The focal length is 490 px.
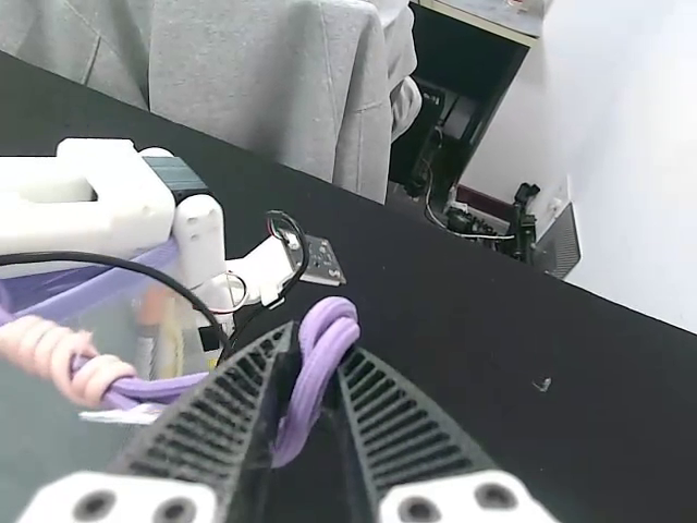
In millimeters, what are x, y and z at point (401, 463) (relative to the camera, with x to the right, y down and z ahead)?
(11, 37, 88)

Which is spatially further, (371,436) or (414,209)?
(414,209)

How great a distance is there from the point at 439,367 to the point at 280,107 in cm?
41.6

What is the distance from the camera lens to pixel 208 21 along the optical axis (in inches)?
23.81

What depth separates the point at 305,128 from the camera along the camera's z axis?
0.683 metres

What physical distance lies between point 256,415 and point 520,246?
6.061ft

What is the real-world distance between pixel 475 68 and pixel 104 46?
1.488m

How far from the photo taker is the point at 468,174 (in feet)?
6.971

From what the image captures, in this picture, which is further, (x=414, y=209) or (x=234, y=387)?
(x=414, y=209)

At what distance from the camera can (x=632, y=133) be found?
4.248ft

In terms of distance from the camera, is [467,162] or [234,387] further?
[467,162]

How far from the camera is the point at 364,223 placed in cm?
57.3

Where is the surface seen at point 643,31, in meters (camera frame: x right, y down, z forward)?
(0.860, -0.640, 1.395)

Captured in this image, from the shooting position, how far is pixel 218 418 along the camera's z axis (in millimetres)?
96

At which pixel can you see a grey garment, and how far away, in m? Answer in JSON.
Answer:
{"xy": [251, 76], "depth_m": 0.644}

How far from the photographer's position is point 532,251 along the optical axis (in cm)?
177.0

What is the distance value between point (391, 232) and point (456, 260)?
0.269ft

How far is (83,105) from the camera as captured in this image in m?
0.617
